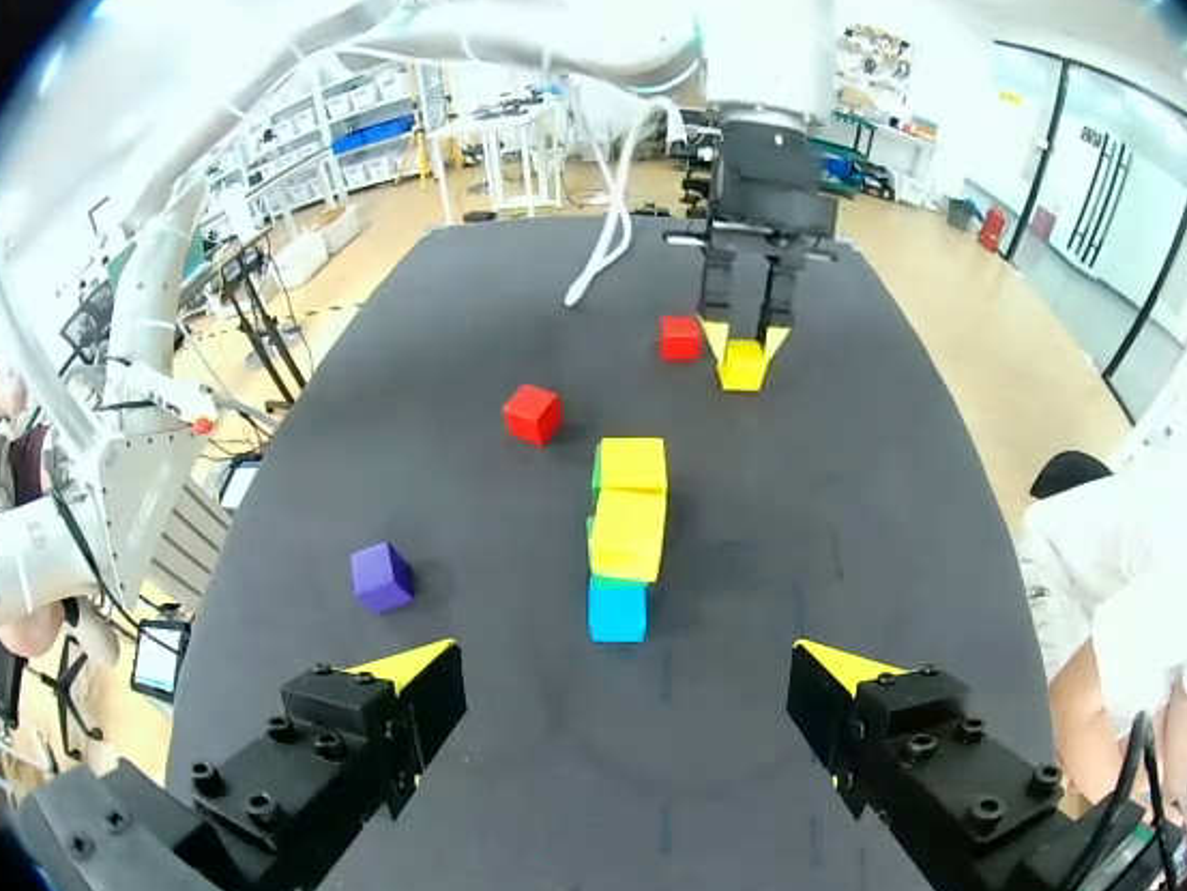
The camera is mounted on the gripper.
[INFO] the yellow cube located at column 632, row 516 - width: 0.03m.
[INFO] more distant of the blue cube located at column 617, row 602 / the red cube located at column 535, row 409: The red cube.
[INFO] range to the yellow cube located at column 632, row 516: 0.20m.
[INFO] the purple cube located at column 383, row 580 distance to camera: 0.23m.
